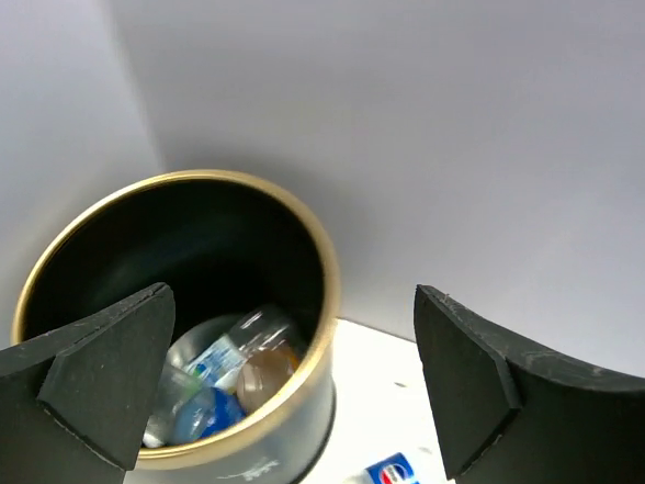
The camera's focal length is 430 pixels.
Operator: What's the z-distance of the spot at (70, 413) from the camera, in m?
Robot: 0.085
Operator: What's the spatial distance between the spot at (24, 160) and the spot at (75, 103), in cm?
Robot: 6.1
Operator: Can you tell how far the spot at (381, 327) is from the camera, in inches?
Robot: 22.1
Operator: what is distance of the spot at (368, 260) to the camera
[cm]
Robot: 45.6
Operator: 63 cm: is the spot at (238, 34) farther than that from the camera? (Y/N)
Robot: N
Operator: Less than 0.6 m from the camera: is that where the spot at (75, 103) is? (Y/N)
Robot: Y
